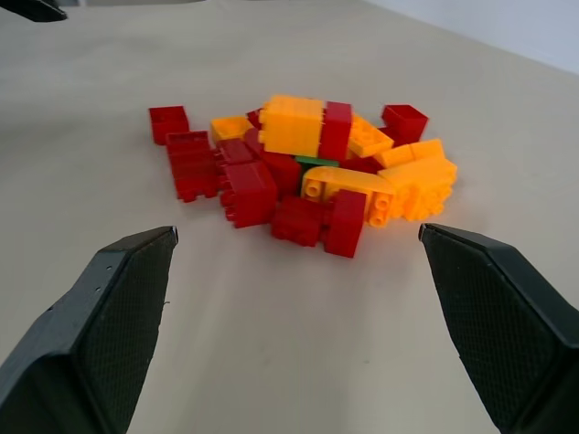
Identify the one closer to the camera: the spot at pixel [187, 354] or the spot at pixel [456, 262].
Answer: The spot at pixel [456, 262].
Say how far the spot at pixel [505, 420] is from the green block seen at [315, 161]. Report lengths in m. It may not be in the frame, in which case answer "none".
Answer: 0.185 meters.
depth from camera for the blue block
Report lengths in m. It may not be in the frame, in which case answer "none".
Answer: none
